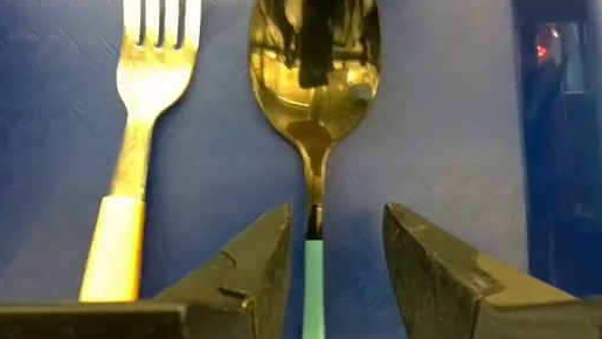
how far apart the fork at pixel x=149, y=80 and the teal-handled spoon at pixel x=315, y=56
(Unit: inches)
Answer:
2.2 inches
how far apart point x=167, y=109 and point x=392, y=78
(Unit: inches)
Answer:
3.1 inches
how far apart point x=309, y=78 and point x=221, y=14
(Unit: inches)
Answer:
1.6 inches
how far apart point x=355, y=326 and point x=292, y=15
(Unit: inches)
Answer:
4.0 inches
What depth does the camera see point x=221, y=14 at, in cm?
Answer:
13.2 centimeters
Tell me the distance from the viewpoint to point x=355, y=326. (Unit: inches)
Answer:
4.8 inches
